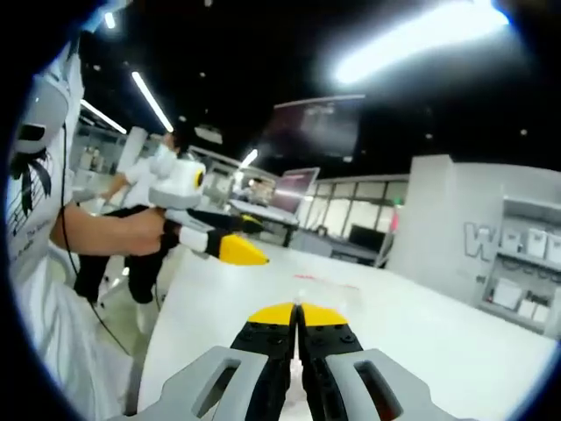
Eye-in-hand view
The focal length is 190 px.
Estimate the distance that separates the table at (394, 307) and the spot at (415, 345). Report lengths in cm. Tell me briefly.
Somewhere around 20.6 cm.
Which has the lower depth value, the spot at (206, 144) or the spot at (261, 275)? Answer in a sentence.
It's the spot at (261, 275).
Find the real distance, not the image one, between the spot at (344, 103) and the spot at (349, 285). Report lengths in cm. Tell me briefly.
Somewhere around 76.5 cm.
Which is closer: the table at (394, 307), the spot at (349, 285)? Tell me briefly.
The table at (394, 307), it seems.
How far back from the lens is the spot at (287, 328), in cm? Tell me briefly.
7.6 cm from the camera.
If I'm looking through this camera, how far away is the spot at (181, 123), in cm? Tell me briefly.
Depth: 393.5 cm.
